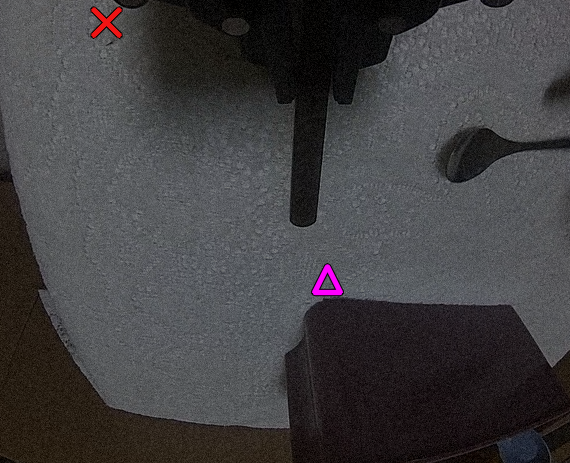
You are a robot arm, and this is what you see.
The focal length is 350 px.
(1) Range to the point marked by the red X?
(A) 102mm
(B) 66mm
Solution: (A)
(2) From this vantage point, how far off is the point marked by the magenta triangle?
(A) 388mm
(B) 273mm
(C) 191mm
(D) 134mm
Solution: (C)
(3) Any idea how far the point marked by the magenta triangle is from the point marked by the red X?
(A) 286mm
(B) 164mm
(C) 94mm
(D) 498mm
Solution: (B)
